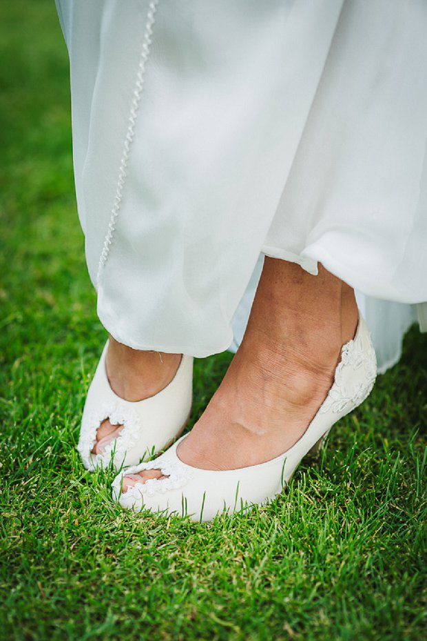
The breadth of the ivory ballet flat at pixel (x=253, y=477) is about 85 mm.
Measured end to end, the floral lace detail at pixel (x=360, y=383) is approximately 68 mm.
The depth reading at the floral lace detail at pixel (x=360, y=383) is 740 mm.
